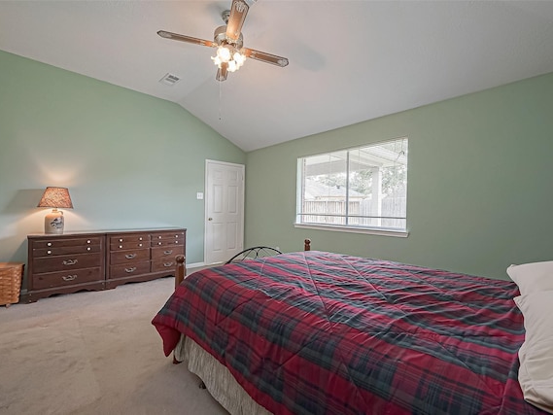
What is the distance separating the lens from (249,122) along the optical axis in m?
4.77

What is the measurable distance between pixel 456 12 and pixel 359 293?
2.44m

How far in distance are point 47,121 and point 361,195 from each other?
178 inches

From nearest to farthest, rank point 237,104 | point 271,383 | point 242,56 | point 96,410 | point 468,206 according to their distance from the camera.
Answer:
point 271,383
point 96,410
point 242,56
point 468,206
point 237,104

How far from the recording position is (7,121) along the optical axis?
3.33 m

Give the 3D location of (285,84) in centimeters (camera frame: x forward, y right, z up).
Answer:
(361, 11, 166)

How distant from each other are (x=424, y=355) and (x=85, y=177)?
4565 mm

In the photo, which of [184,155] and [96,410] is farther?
[184,155]

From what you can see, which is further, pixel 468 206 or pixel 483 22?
pixel 468 206

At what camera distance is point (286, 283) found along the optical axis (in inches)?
66.1

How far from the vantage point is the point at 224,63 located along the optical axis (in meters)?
2.29

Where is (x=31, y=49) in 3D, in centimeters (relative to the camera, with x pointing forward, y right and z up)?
(326, -302, 195)

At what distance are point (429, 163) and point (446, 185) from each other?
0.33 meters

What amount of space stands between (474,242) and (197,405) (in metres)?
3.08

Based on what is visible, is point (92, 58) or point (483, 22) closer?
point (483, 22)

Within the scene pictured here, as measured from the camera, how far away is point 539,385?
666 millimetres

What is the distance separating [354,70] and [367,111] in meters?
0.72

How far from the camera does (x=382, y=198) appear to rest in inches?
149

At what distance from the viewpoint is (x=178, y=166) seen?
4889 millimetres

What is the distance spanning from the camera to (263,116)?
4450mm

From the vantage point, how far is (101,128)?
13.3 ft

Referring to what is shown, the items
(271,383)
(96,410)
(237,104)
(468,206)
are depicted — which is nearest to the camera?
(271,383)

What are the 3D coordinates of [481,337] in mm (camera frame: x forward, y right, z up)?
(1014, 767, -488)
